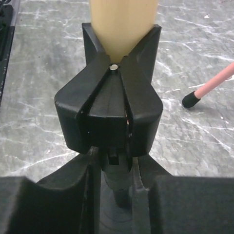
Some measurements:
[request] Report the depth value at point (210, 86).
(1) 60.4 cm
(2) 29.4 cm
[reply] 2
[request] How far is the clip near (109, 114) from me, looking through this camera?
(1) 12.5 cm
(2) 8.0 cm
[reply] 2
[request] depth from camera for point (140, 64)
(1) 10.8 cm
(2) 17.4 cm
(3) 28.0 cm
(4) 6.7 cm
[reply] 1
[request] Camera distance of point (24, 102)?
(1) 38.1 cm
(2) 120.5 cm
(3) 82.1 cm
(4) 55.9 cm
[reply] 1
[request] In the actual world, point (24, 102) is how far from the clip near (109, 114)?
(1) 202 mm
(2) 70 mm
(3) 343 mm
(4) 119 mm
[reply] 3
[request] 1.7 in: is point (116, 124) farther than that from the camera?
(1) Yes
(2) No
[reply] 1
